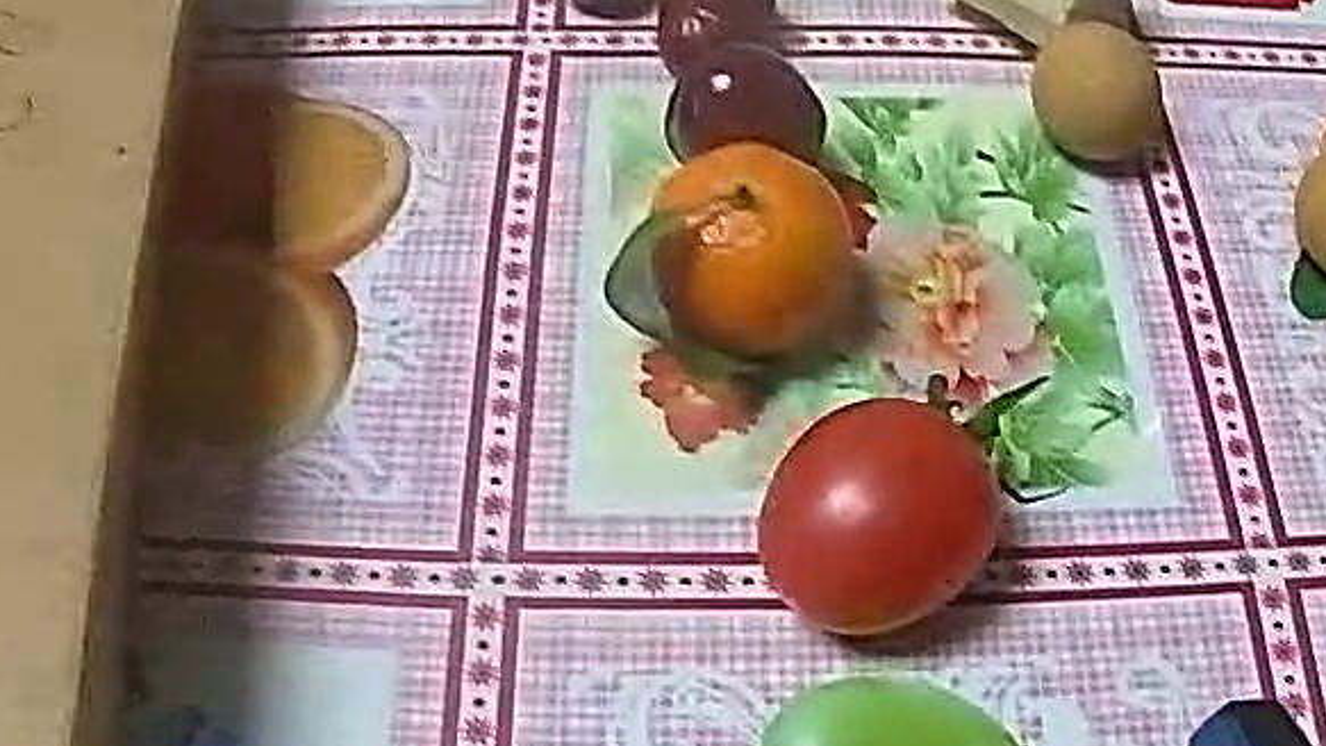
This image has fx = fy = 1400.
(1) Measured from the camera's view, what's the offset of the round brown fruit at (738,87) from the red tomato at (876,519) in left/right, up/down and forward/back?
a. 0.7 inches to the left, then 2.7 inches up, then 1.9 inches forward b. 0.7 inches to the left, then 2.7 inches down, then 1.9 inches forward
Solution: a.
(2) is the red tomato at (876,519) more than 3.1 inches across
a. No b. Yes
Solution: a.
